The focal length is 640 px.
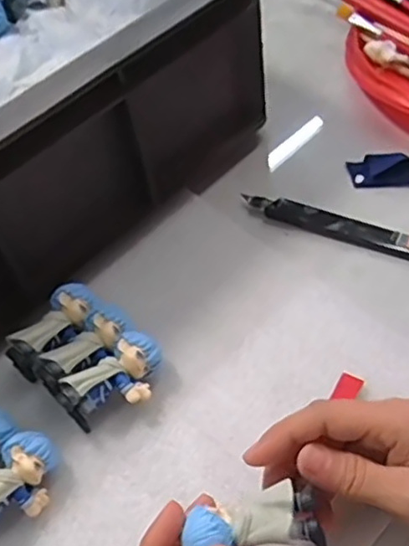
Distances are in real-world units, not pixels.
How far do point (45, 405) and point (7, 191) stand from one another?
120 millimetres

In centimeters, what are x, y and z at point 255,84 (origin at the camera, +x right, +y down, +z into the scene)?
(3.8, -12.8, 47.3)

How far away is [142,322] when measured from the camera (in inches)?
15.93

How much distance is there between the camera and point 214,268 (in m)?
0.425

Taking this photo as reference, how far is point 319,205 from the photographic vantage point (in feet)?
1.450

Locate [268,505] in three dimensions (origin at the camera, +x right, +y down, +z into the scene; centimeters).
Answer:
(2.8, 10.1, 26.5)

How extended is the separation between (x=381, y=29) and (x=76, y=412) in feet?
1.272

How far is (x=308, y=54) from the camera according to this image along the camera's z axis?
0.563m

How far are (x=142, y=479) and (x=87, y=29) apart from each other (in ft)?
1.082

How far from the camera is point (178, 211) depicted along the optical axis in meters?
0.462

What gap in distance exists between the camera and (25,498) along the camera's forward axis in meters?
0.327

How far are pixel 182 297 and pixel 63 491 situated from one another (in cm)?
14.0

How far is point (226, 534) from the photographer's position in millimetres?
265

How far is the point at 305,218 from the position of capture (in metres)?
0.434

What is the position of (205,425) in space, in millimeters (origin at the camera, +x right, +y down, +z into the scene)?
(1, 87, 356)

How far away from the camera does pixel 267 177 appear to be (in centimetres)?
45.8

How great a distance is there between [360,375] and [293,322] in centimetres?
5.4

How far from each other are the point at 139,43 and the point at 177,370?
18.0 centimetres
